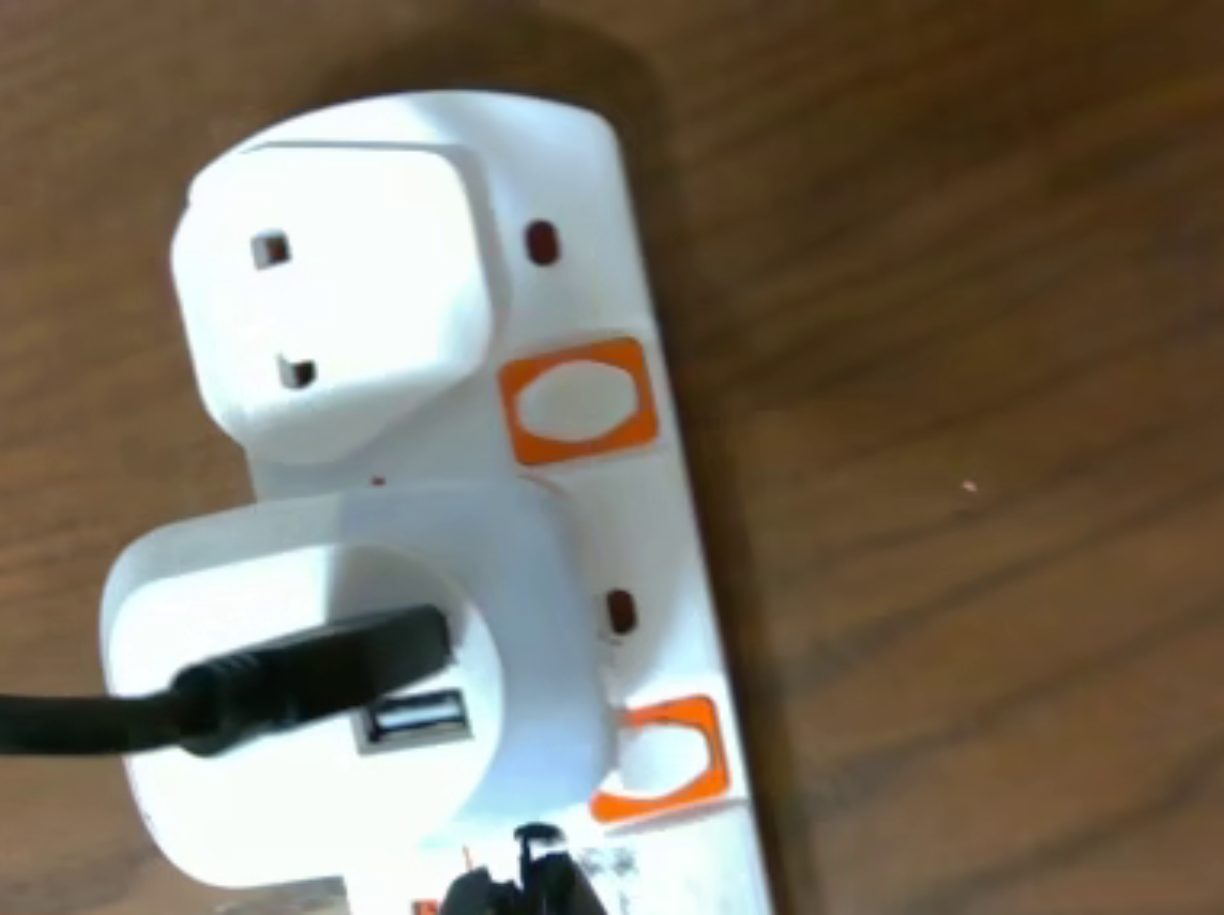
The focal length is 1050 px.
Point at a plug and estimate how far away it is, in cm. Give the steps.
Location: (335, 277)
Opposite edges: (188, 326), (487, 263)
Apparent span = √((487 − 188)² + (326 − 263)²) = 306 px
Actual span ≈ 4.7 cm
Depth = focal length × actual span / apparent span = 1050 × 4.7 / 306 = 16.1 cm
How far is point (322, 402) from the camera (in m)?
0.156
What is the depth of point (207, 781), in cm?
13.3
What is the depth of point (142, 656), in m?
0.134
